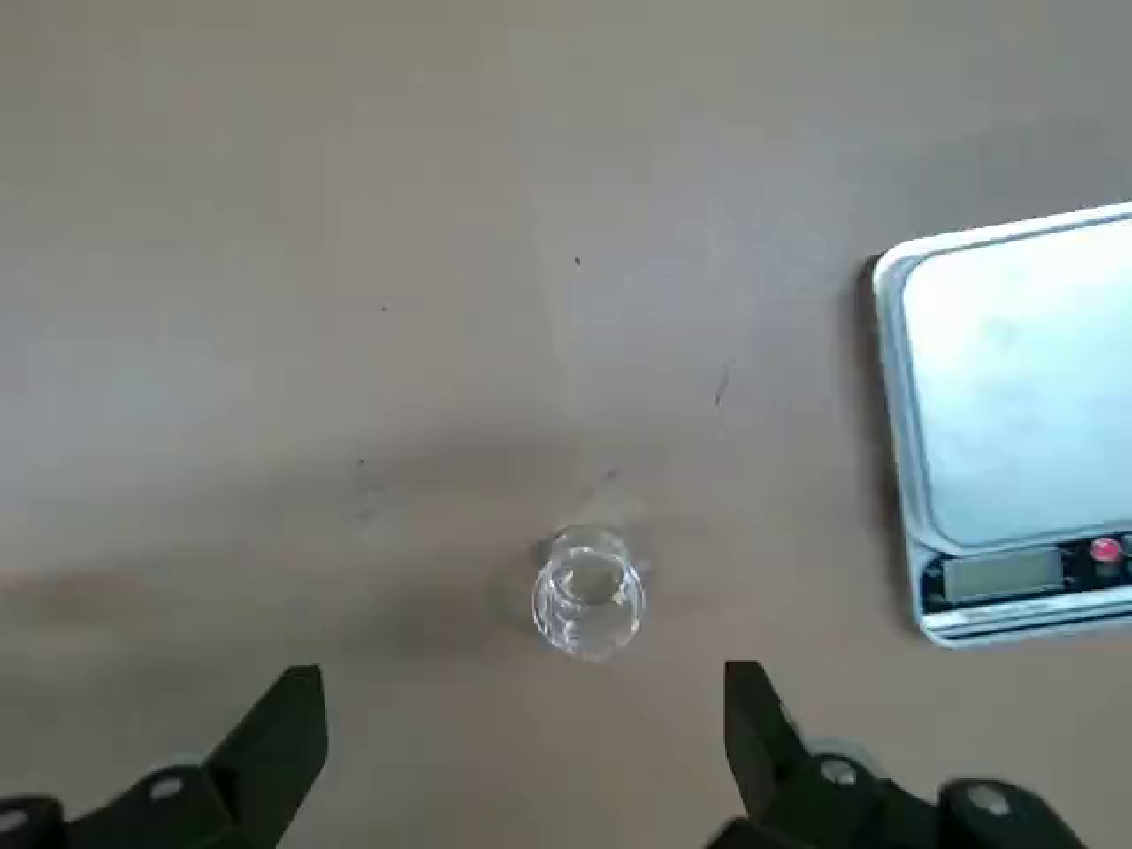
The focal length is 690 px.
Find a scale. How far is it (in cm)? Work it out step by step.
Pixel: (1003, 319)
Opposite edges: (999, 227), (1050, 632)
Size in the image = √((1050 − 999)² + (632 − 227)²) = 408 px
Actual size ≈ 20.0 cm
Distance = focal length × actual size ÷ size in the image = 690 × 20.0 ÷ 408 = 33.8 cm
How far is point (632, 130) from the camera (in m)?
0.34
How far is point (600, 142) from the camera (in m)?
0.34
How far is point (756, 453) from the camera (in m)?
0.35
